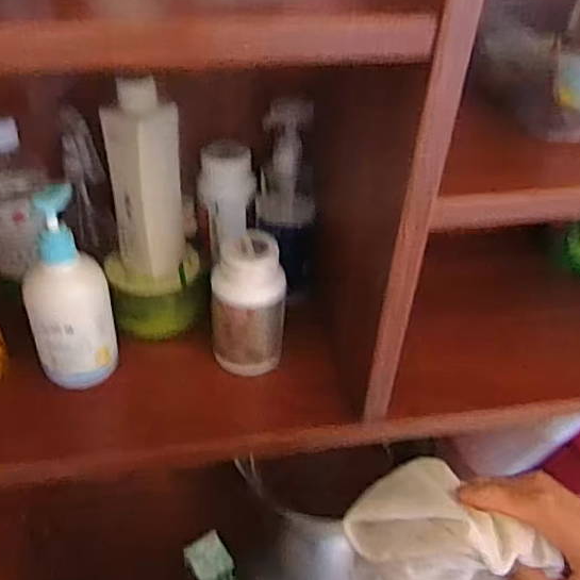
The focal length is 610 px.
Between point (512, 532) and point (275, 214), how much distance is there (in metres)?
0.337

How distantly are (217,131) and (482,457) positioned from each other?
0.545 metres

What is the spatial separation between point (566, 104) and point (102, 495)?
2.304 feet

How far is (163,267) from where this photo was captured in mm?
548

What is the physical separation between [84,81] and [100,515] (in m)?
0.555

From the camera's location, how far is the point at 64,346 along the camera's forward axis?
468mm

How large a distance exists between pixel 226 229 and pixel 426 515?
0.349m

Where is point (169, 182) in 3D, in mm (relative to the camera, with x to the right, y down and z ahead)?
(-105, -91, 514)

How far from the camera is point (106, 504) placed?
800mm

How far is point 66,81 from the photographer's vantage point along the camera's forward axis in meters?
0.541

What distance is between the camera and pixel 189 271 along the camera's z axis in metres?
0.561

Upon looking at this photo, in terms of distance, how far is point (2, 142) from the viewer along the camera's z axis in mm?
508

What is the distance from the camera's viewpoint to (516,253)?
2.231 ft

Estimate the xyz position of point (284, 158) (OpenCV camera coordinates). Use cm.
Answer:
(-0.8, -11.6, 54.2)

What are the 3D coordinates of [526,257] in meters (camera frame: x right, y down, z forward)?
(0.251, -0.035, 0.677)

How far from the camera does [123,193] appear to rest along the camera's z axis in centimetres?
50.5

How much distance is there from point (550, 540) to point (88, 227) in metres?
0.468

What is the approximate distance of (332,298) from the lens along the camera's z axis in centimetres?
58.8
